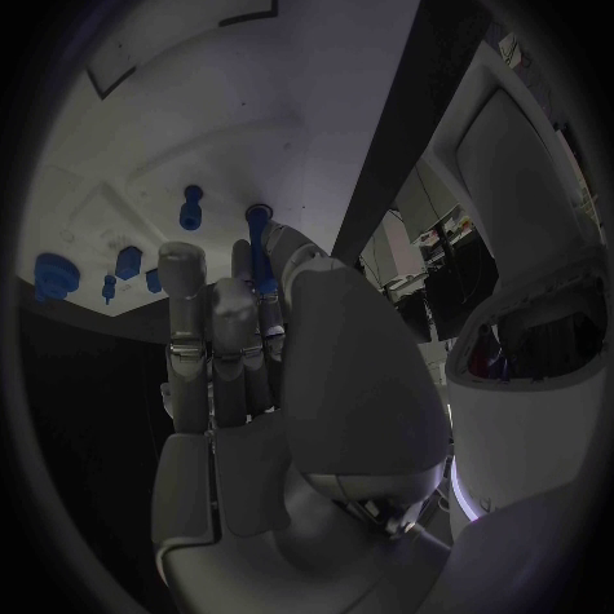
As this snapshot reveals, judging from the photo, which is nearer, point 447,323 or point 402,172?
point 402,172

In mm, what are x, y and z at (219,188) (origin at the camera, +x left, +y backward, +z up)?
(56, -93, 61)

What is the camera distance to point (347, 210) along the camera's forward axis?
16.3 centimetres

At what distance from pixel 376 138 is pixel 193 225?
0.426 ft

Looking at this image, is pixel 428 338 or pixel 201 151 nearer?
pixel 201 151

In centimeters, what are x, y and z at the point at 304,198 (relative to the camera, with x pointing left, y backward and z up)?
(0.2, -13.3, 7.2)

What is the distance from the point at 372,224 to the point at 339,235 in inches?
1.80

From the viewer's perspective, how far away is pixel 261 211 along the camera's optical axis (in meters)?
0.120

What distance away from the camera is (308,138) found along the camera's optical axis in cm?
8.5

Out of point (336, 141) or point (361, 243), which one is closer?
point (336, 141)

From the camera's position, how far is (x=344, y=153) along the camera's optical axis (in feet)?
0.337

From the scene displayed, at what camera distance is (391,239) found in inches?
51.99

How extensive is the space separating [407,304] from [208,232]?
172.4 cm

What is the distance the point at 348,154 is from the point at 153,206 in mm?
139

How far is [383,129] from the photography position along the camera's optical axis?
0.089 metres

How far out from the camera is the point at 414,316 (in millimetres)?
1427

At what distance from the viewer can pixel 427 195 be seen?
29.78 inches

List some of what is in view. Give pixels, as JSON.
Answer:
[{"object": "slim blue peg", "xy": [260, 248]}]
